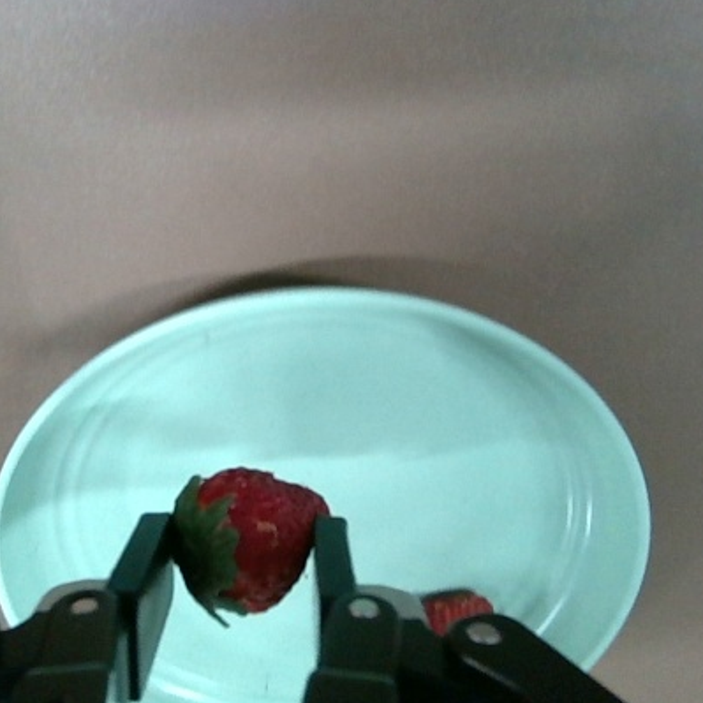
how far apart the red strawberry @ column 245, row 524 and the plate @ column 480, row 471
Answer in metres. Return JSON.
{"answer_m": 0.103}

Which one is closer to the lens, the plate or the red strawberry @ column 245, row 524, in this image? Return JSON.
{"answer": "red strawberry"}

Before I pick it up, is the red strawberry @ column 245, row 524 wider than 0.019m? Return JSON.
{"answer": true}

